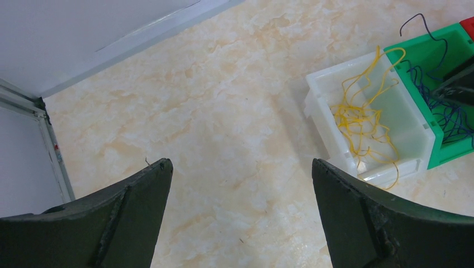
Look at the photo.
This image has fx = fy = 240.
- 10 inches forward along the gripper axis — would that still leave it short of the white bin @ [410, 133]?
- No
